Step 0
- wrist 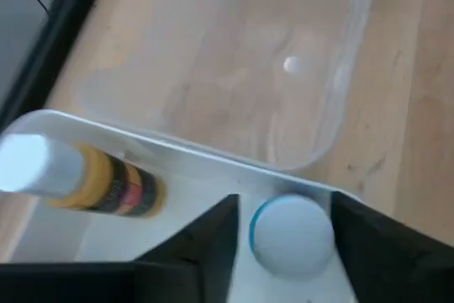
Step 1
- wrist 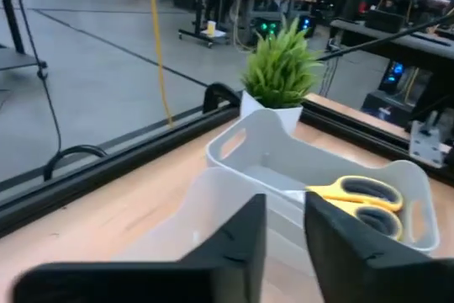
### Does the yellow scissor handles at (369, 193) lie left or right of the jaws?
right

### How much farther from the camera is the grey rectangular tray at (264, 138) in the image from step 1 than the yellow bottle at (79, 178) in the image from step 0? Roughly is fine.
205 mm

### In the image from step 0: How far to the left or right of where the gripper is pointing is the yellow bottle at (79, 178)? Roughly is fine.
left: 94 mm

